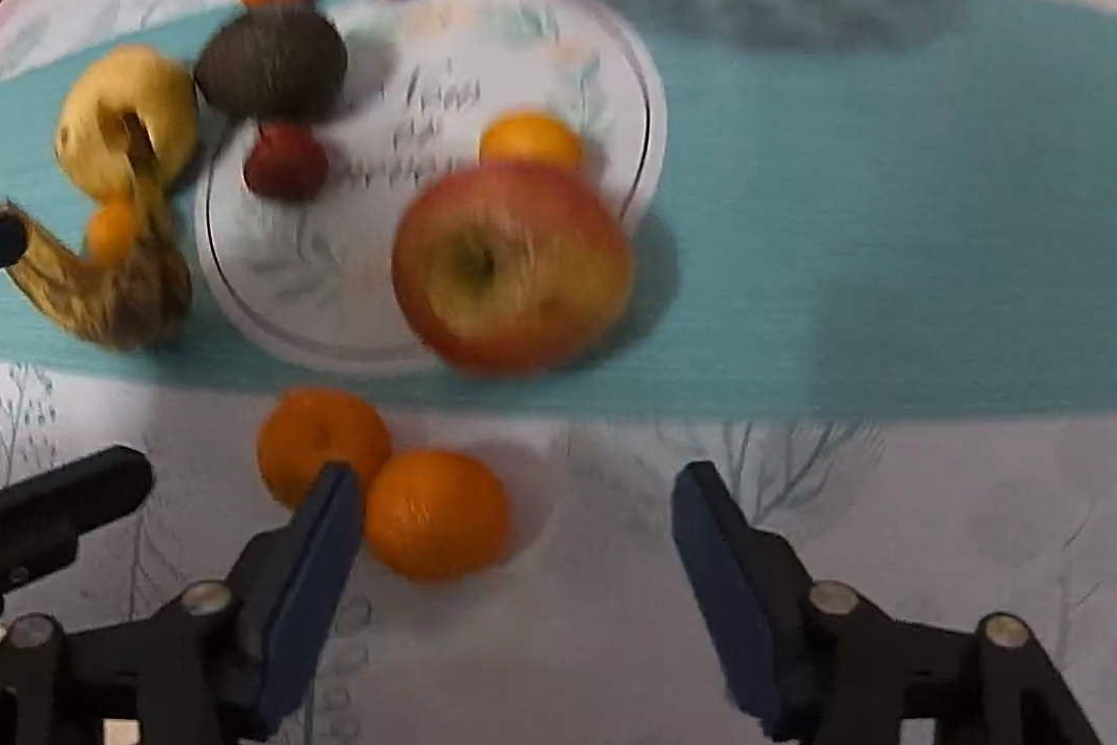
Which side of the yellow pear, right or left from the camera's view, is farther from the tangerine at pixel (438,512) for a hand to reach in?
left
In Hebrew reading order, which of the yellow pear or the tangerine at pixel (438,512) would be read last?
the yellow pear
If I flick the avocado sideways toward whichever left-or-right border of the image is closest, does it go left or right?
left
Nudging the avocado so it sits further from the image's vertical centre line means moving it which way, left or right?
left
